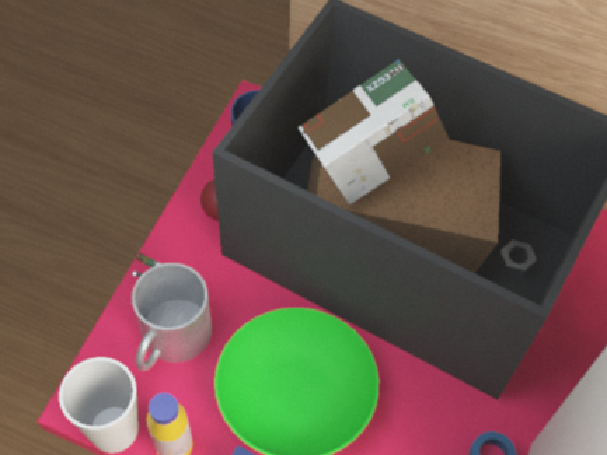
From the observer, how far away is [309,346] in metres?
1.117

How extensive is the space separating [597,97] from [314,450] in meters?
0.672

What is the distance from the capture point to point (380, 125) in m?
0.975

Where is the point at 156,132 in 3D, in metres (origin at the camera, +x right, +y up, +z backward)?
(-0.336, 0.217, -2.151)

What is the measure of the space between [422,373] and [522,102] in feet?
1.085

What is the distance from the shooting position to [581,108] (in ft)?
3.427

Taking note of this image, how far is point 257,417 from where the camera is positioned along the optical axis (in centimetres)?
107.1

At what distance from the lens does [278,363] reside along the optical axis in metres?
1.109

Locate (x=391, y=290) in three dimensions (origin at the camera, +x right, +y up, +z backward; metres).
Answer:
(0.096, -0.069, -1.028)

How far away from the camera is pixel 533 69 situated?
53.89 inches

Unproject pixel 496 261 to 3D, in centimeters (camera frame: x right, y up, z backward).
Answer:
(24.2, -4.3, -119.2)

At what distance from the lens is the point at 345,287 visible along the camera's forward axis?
108.0cm

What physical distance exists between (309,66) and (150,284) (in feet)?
1.049

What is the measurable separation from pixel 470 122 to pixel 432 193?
120 millimetres

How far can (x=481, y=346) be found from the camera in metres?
1.020

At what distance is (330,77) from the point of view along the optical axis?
4.012ft
